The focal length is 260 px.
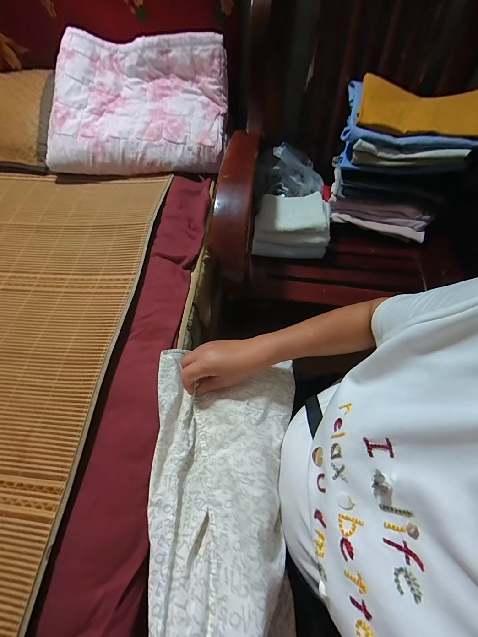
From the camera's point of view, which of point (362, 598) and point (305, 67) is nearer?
point (362, 598)

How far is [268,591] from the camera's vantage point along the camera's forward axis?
0.892 ft

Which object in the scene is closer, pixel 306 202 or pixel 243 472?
pixel 243 472

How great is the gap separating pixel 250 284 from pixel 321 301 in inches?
7.51

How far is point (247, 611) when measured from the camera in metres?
0.266

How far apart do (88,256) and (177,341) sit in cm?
28.9

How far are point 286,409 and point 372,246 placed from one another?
544 millimetres

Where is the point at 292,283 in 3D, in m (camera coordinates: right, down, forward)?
(0.139, -0.091, 0.674)

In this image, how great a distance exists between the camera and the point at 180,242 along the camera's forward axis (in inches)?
22.98

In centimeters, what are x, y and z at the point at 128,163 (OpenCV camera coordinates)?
(-27.9, -39.4, 65.8)

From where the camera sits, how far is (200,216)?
617 millimetres

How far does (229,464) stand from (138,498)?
14.4 cm

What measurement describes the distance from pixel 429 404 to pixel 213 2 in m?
0.960

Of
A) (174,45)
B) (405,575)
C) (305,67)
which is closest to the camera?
(405,575)

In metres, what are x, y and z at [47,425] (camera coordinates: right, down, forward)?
(-0.297, 0.166, 0.402)

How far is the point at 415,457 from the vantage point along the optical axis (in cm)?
21.6

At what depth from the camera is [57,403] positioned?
0.416 metres

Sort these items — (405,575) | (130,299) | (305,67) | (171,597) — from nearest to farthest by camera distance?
1. (405,575)
2. (171,597)
3. (130,299)
4. (305,67)

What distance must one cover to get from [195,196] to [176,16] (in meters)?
0.453

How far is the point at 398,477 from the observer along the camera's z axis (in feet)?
0.724

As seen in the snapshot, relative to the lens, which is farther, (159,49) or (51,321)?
(159,49)

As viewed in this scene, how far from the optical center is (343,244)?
74.2 cm

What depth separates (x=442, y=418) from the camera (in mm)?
203
